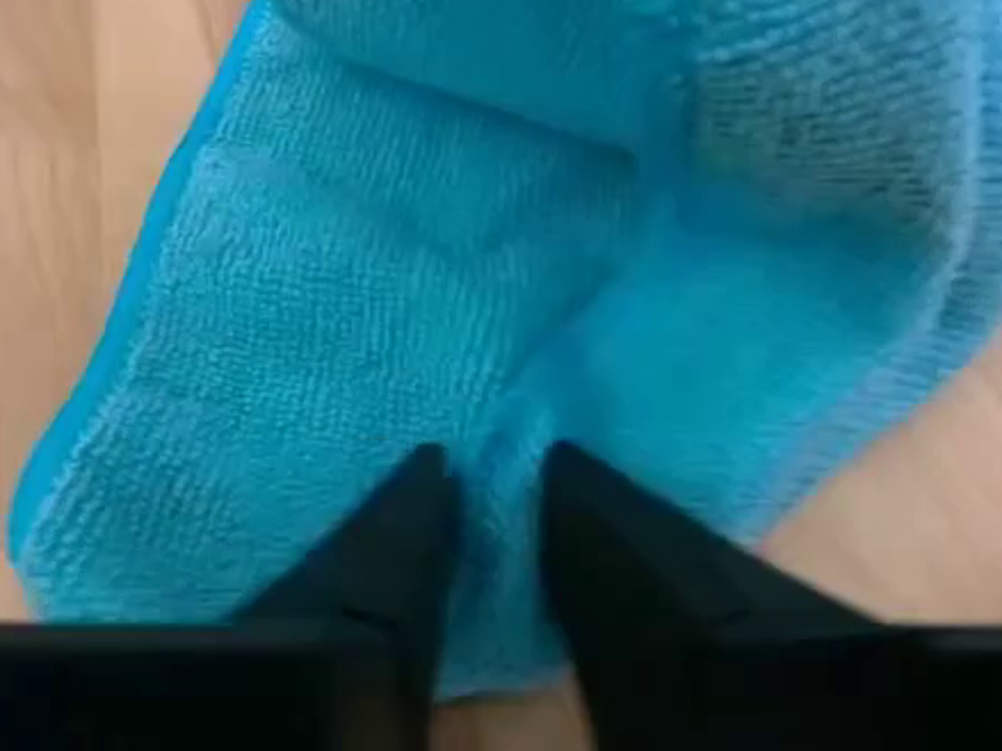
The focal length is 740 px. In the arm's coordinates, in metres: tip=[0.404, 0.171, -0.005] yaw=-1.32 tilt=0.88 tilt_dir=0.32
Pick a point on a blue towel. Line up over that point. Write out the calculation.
Blue towel: at (489, 423)
Going straight down, the gripper lands at: (490, 470)
Gap right in the picture ≈ 0.000 m
Gap up in the picture ≈ 0.007 m
Picture right, in the arm's axes = (cos(yaw), sin(yaw)) = (cos(-1.32), sin(-1.32)) = (0.248, -0.969)
Picture up, in the arm's axes = (-sin(yaw), cos(yaw)) = (0.969, 0.248)
Move = gap right × picture right + gap up × picture up = 0.000 × (0.248, -0.969) + 0.007 × (0.969, 0.248) = (0.007, 0.002) m
Goal = tip + move = (0.404, 0.171) + (0.007, 0.002) = (0.411, 0.173) m
Distance to move = √(0.007² + 0.002²) = 0.007 m
Lined up to begin with (within 0.02 m)? 0.007 < 0.02, so yes
